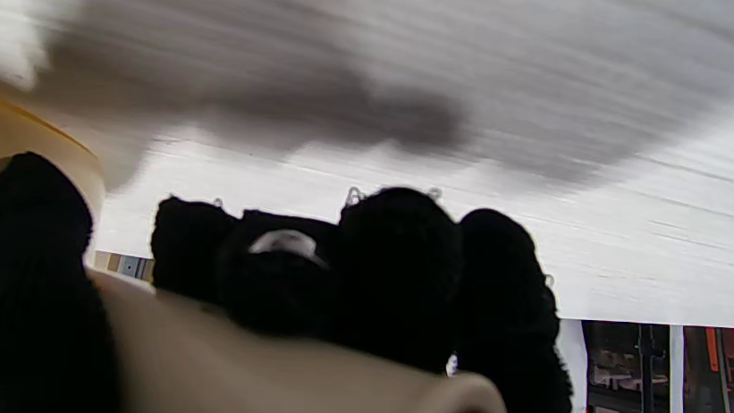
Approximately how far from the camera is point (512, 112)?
0.289ft

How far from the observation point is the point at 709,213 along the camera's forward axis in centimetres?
13.3

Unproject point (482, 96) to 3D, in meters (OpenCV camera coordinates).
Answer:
(0.019, -0.019, 0.083)

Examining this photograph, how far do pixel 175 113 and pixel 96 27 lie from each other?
0.103 feet

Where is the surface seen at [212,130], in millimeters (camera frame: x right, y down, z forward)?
(-36, -18, 110)

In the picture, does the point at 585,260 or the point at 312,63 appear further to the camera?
the point at 585,260

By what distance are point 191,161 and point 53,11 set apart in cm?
6.9

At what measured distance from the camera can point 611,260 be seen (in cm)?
20.5

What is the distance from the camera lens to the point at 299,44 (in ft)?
0.238

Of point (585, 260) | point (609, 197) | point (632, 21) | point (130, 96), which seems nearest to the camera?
point (632, 21)

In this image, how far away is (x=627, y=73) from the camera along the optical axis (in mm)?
73

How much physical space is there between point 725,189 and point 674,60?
0.198 ft

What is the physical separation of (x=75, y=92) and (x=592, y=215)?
137mm

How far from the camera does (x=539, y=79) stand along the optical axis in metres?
0.077

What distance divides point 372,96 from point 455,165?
0.123ft

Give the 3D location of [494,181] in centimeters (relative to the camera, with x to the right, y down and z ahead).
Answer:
(3.2, -0.6, 12.7)

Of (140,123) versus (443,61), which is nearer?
(443,61)

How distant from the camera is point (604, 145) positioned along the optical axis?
0.098 metres

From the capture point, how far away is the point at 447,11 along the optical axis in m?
0.062

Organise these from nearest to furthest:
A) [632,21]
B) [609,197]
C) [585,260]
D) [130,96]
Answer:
[632,21] → [130,96] → [609,197] → [585,260]

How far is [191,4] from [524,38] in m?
0.046

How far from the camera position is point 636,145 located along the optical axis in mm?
97

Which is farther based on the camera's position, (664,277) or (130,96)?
(664,277)
